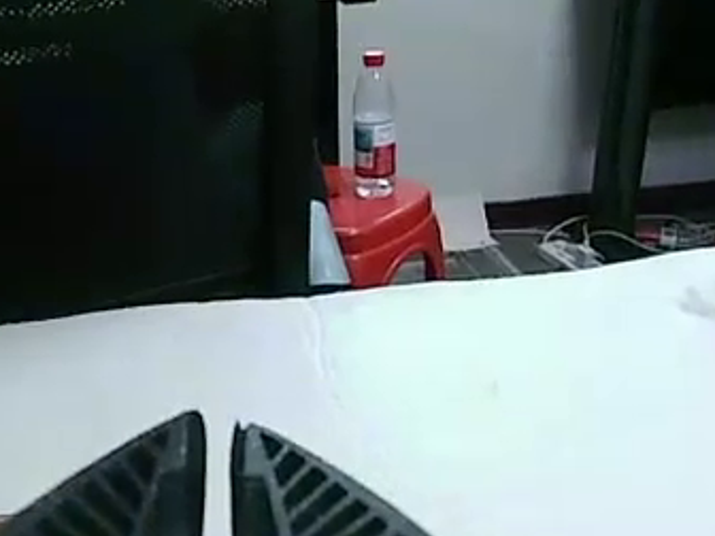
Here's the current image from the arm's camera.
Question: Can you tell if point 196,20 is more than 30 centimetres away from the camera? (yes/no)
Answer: yes

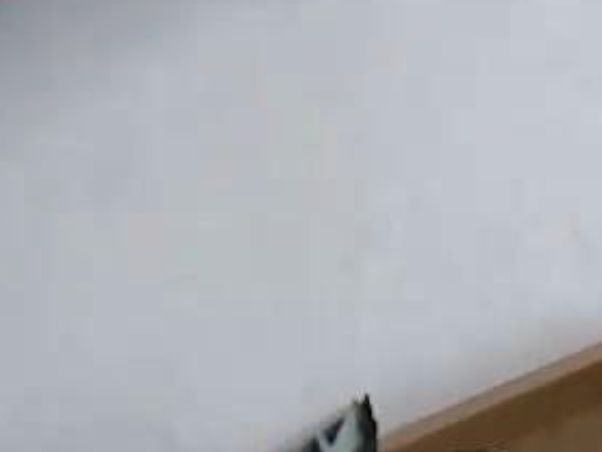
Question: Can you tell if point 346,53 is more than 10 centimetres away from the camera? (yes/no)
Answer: yes

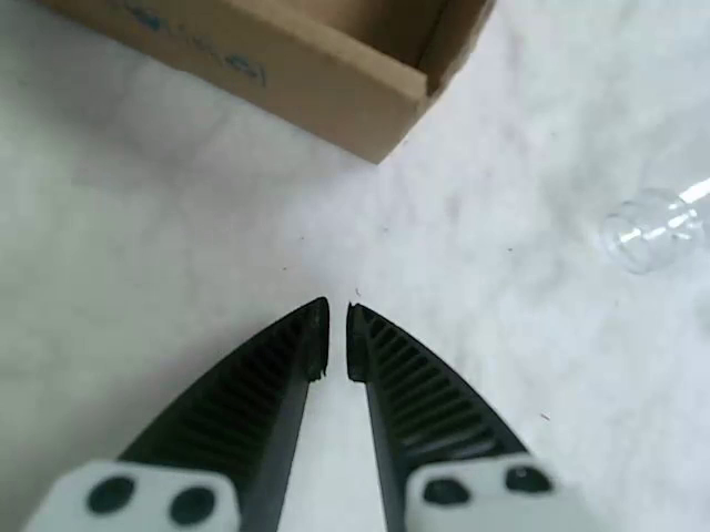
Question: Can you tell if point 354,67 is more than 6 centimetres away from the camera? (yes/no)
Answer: yes

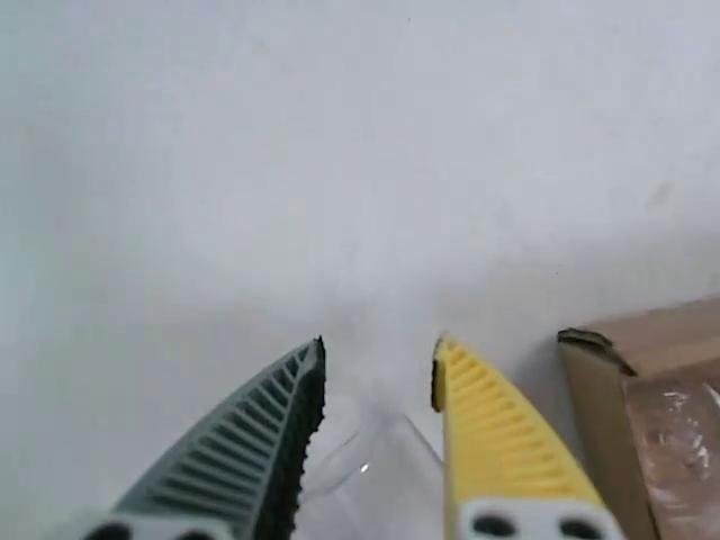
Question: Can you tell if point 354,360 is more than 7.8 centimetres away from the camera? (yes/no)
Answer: yes

